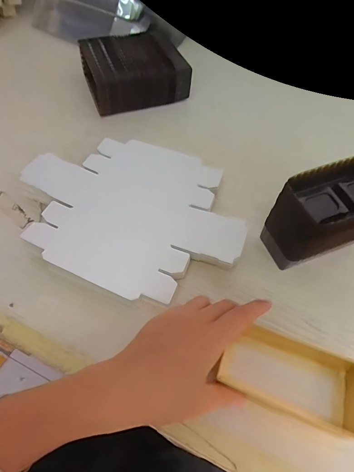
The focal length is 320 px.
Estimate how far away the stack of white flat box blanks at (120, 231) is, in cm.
34.6
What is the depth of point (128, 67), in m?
0.438
